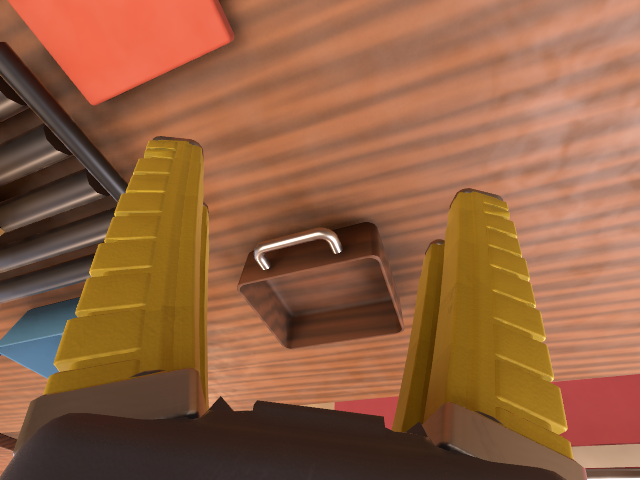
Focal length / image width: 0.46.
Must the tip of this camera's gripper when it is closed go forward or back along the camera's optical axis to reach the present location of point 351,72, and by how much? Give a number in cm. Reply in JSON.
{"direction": "forward", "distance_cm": 6.9}

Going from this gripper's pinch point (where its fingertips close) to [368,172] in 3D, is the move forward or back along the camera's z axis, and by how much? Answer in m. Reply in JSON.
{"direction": "forward", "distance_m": 0.117}

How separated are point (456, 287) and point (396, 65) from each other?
180mm

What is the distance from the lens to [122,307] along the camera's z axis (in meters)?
0.066

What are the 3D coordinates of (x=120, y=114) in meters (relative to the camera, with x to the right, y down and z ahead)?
(-0.156, -0.098, 0.244)

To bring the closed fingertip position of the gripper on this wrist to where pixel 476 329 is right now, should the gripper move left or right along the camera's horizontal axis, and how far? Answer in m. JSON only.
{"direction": "right", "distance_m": 0.036}

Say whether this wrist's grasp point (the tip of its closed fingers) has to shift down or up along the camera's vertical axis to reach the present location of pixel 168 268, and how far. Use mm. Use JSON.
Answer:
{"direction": "down", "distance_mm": 22}

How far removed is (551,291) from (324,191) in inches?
10.99

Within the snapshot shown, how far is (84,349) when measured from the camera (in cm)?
5.8

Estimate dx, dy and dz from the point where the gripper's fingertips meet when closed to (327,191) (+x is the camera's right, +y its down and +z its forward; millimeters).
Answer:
(4, -28, 132)

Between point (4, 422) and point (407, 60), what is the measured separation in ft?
3.757

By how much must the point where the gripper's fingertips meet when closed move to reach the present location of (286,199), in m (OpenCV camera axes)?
(-0.033, -0.022, 0.140)

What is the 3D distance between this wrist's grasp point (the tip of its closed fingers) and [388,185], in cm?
14.0

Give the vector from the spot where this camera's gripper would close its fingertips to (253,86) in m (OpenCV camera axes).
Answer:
(-0.051, -0.095, 0.078)

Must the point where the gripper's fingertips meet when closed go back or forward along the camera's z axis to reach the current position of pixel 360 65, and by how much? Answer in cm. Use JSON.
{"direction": "forward", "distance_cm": 6.5}

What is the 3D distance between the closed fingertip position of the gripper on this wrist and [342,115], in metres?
0.119

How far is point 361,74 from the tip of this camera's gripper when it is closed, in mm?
124

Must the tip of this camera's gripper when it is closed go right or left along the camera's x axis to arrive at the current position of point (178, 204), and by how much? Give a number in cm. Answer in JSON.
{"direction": "left", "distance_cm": 4.6}

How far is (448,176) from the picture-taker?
0.261 meters

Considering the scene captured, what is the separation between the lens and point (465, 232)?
0.361 feet
